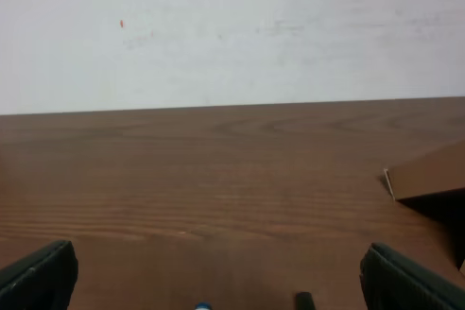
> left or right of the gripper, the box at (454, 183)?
The box? right.
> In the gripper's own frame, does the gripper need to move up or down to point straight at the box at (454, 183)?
Shift down.
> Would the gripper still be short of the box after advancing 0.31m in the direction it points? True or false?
false
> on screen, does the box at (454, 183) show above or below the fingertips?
In the 2D image, the box at (454, 183) is above the fingertips.
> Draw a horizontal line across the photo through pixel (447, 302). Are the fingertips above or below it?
In the photo, the fingertips are above pixel (447, 302).
